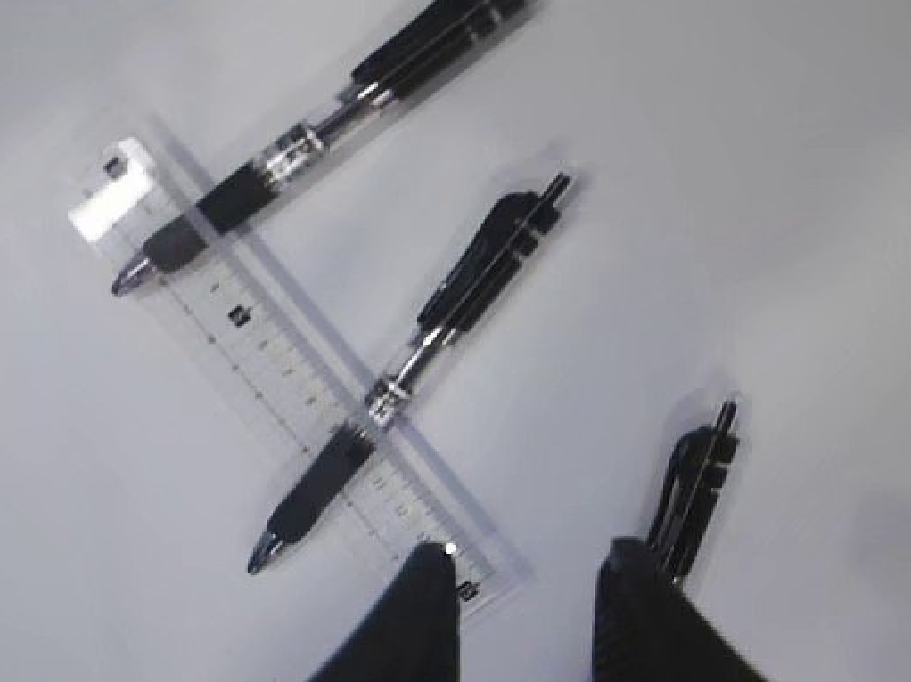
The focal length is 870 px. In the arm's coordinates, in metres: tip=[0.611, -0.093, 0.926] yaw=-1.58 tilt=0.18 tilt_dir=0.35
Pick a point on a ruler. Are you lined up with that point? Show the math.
Ruler: pixel (302, 364)
Where the gripper would land: (539, 352)
Error right in the picture ≈ -0.067 m
Error up in the picture ≈ -0.004 m
Picture right, in the arm's axes = (cos(yaw), sin(yaw)) = (cos(-1.58), sin(-1.58)) = (-0.009, -1.000)
Picture up, in the arm's axes = (-sin(yaw), cos(yaw)) = (1.000, -0.009)
Move = error right * picture right + error up * picture up = -0.067 * (-0.009, -1.000) + (-0.004) * (1.000, -0.009) = (-0.003, 0.067) m
Goal = tip + move = (0.611, -0.093) + (-0.003, 0.067) = (0.608, -0.026) m
Distance to move = sqrt((-0.003)^2 + 0.067^2) = 0.067 m
Lined up (within 0.02 m)? 0.067 >= 0.02, so no
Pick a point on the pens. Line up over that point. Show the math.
Pens: pixel (473, 292)
Where the gripper would land: (539, 352)
Error right in the picture ≈ -0.018 m
Error up in the picture ≈ 0.018 m
Picture right, in the arm's axes = (cos(yaw), sin(yaw)) = (cos(-1.58), sin(-1.58)) = (-0.009, -1.000)
Picture up, in the arm's axes = (-sin(yaw), cos(yaw)) = (1.000, -0.009)
Move = error right * picture right + error up * picture up = -0.018 * (-0.009, -1.000) + 0.018 * (1.000, -0.009) = (0.018, 0.018) m
Goal = tip + move = (0.611, -0.093) + (0.018, 0.018) = (0.629, -0.075) m
Distance to move = sqrt(0.018^2 + 0.018^2) = 0.025 m
Lined up already (within 0.02 m)? 0.025 >= 0.02, so no
